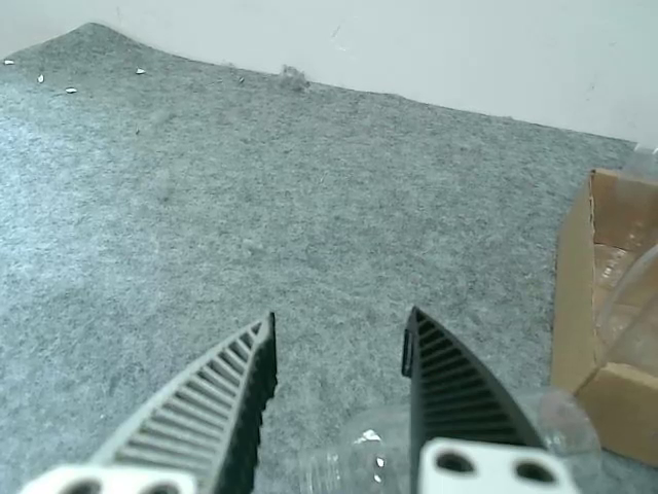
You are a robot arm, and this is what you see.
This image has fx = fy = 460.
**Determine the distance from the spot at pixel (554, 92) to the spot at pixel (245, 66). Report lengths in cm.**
36

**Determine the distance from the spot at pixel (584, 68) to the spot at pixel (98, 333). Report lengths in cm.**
50

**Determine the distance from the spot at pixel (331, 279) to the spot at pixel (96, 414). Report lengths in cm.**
16

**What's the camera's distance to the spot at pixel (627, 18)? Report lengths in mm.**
434

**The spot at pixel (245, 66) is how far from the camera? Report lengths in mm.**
572

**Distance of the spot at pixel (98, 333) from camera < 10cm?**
no

